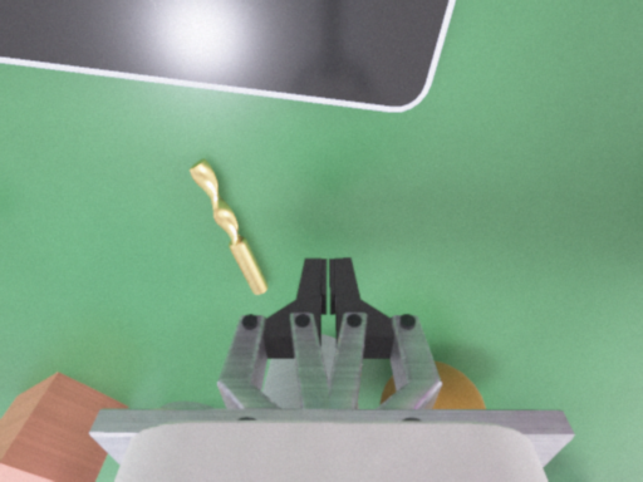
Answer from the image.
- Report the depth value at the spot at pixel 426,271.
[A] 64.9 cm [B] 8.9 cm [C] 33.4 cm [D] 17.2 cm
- D
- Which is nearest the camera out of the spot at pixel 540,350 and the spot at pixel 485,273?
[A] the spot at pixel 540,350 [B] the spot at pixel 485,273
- B
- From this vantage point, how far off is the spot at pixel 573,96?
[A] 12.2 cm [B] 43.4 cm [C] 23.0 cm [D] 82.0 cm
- A
